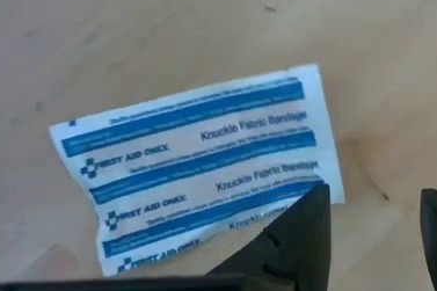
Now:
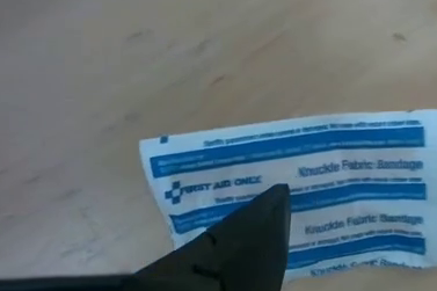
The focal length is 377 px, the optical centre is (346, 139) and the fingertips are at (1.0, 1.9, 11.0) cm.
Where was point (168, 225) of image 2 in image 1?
[89, 199]
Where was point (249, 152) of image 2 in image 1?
[153, 124]
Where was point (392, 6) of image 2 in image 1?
out of view
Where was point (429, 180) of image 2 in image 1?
[314, 127]
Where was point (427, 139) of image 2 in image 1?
[305, 92]
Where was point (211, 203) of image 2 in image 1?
[126, 174]
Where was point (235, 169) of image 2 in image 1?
[143, 141]
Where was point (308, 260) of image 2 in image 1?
[225, 213]
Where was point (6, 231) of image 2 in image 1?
out of view
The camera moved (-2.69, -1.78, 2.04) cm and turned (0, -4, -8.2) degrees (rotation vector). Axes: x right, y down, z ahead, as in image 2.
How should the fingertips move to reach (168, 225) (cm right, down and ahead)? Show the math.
Match in image 1: (89, 199)
Lens distortion: small
With the camera's turn undone = (89, 199) rotated by (0, 4, 8.2) degrees = (120, 163)
Disparity in y = 163 - 225 = -62 px
Pixels from centre = 163 - 139 = 24 px
Depth = (focal length * move down - pixels from centre * move ahead) / disparity = (377 * (-1.78) - 24 * 2.04) / (-62) = (-671.06 - 48.96) / (-62) = -720.02 / (-62) = 11.6 cm
Right of the camera = (x - centre x) * depth / focal length = (168 - 346) * 11.6 / 377 = -5.5 cm
Down from the camera = (y - centre y) * depth / focal length = (225 - 139) * 11.6 / 377 = 2.6 cm
From the fingertips = (right, down, depth) - fingertips = (-5.5, 2.6, 11.6) - (1.0, 1.9, 11.0) = (-6.5, 0.7, 0.6) cm
Would the fingertips close on that exact spot? no
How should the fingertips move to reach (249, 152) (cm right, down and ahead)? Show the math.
Match in image 1: (153, 124)
Lens distortion: small
With the camera's turn undone = (153, 124) rotated by (0, 4, 8.2) degrees = (189, 100)
Disparity in x = 189 - 249 = -60 px
Pixels from centre = 189 - 346 = -157 px
Depth = (focal length * move right - pixels from centre * move ahead) / disparity = (377 * (-2.69) - (-157) * 2.04) / (-60) = (-1014.13 - (-320.28)) / (-60) = -693.85 / (-60) = 11.6 cm
Right of the camera = (x - centre x) * depth / focal length = (249 - 346) * 11.6 / 377 = -3.0 cm
Down from the camera = (y - centre y) * depth / focal length = (152 - 139) * 11.6 / 377 = 0.4 cm
From the fingertips = (right, down, depth) - fingertips = (-3.0, 0.4, 11.6) - (1.0, 1.9, 11.0) = (-4.0, -1.5, 0.6) cm
Would the fingertips close on that exact spot? maybe
